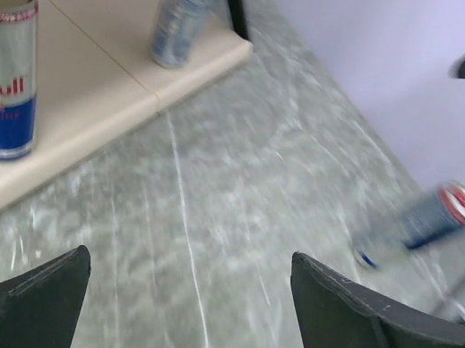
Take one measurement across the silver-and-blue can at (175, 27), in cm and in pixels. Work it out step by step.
Real size ≈ 4.7 cm
Edges: (158, 20), (197, 36)
Size in the image = √((197 - 158)² + (36 - 20)²) = 42 px
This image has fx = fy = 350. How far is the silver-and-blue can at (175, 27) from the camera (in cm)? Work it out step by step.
Distance = focal length × real size / size in the image = 350 × 4.7 / 42 = 39.2 cm
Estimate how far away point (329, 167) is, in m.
0.516
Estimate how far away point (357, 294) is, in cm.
9.5
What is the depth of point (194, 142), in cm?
43.0
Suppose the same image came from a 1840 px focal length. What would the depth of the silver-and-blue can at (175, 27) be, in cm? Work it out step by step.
Distance = focal length × real size / size in the image = 1840 × 4.7 / 42 = 205.9 cm
